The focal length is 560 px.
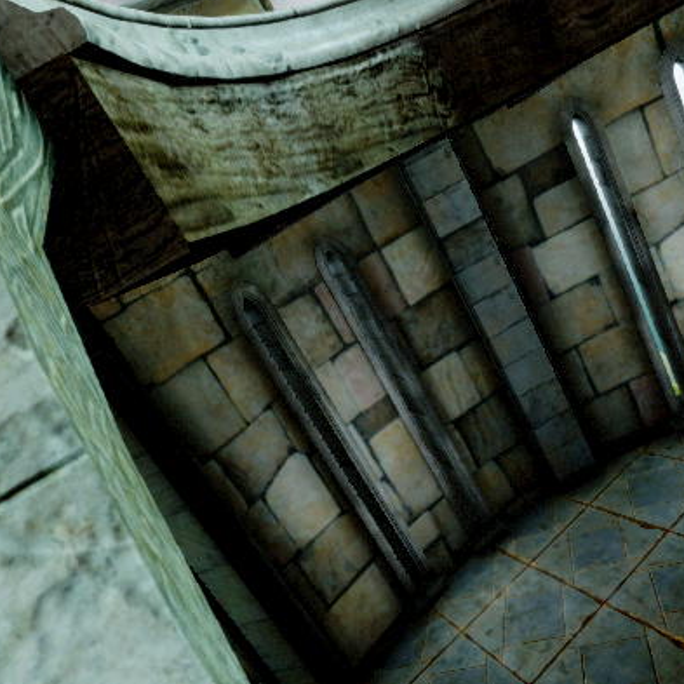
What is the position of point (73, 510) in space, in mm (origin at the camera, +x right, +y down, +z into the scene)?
(-318, 205, 697)

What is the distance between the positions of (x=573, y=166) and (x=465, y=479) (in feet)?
10.9

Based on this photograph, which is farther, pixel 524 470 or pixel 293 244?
pixel 524 470

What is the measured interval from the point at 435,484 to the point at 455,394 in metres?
0.97

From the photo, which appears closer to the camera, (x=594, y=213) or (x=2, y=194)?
(x=2, y=194)

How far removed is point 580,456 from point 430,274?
103 inches

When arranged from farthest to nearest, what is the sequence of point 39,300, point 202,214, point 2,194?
point 202,214 > point 2,194 > point 39,300

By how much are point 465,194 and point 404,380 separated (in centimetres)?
189

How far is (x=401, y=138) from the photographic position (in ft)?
7.85

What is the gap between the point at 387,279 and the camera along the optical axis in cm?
542

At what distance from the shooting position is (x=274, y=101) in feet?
6.61

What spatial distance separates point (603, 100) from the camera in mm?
5038

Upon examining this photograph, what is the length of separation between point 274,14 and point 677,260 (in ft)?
15.6

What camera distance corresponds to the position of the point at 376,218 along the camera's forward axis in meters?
5.35

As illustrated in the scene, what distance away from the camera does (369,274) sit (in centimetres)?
538

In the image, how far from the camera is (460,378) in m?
5.68

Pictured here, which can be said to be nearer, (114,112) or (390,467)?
(114,112)

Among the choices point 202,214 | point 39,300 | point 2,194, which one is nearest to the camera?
point 39,300

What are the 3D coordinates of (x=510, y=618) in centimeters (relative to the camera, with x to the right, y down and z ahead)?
(154, 251, 476)

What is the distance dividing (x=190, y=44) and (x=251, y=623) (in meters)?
4.42

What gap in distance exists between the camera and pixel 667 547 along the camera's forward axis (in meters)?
4.51

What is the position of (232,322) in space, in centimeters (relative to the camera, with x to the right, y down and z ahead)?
(-90, -15, 486)

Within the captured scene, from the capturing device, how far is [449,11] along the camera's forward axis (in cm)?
244
